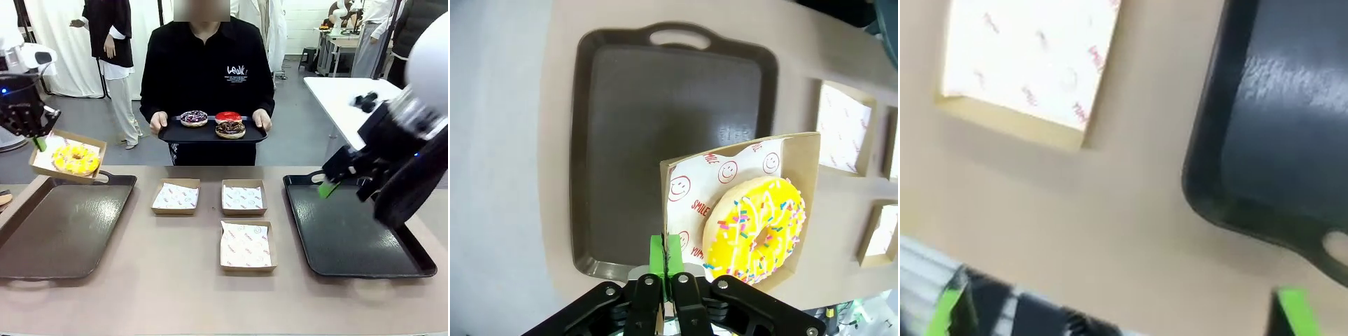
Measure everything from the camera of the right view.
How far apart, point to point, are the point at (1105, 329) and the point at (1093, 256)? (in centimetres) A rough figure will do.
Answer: 18 cm
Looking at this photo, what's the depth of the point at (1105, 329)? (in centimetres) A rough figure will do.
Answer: 55 cm
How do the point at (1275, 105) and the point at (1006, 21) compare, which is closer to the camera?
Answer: The point at (1275, 105)
